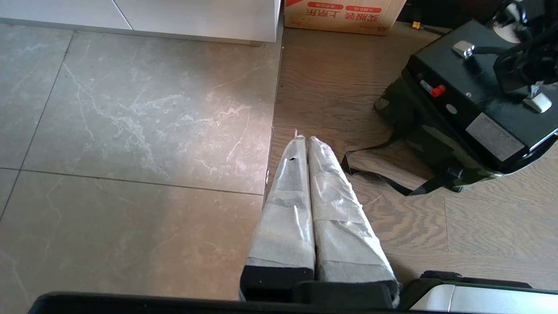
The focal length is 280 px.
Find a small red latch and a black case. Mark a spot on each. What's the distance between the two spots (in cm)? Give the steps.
Small red latch: pixel (437, 90), depth: about 55.7 cm
Black case: pixel (480, 95), depth: about 52.2 cm
Offset in the image plane: about 6.5 cm
Depth offset = 55.7 - 52.2 = 3.5 cm
Total distance = sqrt(offset in the image plane^2 + depth offset^2) = sqrt(6.5^2 + 3.5^2) = 7.4 cm
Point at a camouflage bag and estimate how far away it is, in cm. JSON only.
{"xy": [405, 126], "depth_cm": 61.0}
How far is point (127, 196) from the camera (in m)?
0.661
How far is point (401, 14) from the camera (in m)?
0.800
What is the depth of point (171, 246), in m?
0.630
